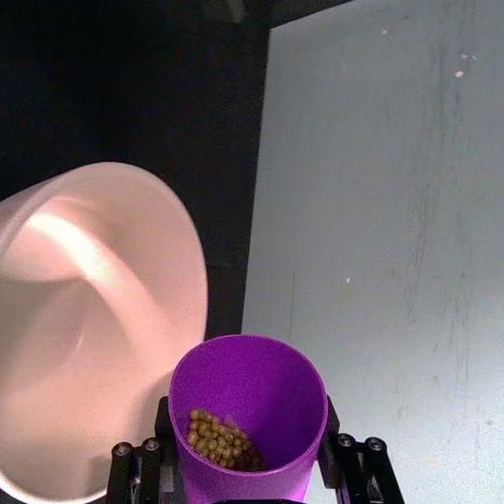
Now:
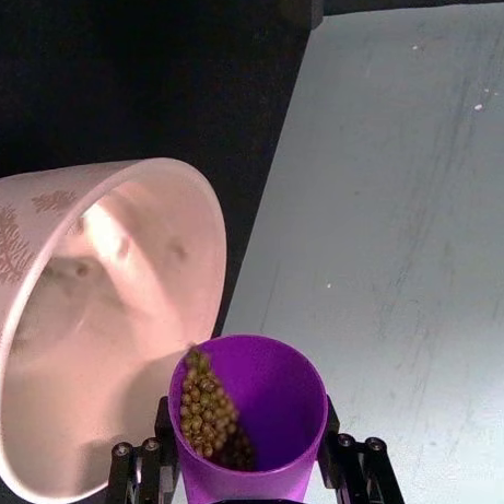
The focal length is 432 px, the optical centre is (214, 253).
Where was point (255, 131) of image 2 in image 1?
[231, 138]
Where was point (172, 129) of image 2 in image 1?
[141, 148]
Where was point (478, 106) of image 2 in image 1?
[459, 73]
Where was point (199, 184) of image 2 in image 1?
[150, 182]
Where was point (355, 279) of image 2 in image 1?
[373, 267]
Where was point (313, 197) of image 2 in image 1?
[314, 195]
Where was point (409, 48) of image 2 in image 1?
[379, 33]
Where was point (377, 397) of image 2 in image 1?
[420, 383]
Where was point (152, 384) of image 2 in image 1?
[153, 388]
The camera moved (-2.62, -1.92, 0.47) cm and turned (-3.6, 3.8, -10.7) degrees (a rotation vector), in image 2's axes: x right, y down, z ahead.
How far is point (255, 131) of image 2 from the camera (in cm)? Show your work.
Same point in image 1: (231, 138)
Lens distortion: small
Corrected for the turn = (231, 138) rotated by (3.6, -3.8, 10.7) degrees = (227, 111)
Disparity in x = 227 - 255 = -28 px
Pixels from centre = 227 - 214 = 13 px
Depth = (focal length × move right - pixels from centre × move ahead) / disparity = (432 × (-2.62) - 13 × 0.47) / (-28) = (-1131.84 - 6.11) / (-28) = -1137.95 / (-28) = 40.6 cm
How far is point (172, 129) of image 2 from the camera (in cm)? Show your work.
Same point in image 1: (141, 148)
Lens distortion: small
Corrected for the turn = (141, 148) rotated by (3.6, -3.8, 10.7) degrees = (134, 103)
Disparity in x = 134 - 172 = -38 px
Pixels from centre = 134 - 214 = -80 px
Depth = (focal length × move right - pixels from centre × move ahead) / disparity = (432 × (-2.62) - (-80) × 0.47) / (-38) = (-1131.84 - (-37.6)) / (-38) = -1094.24 / (-38) = 28.8 cm
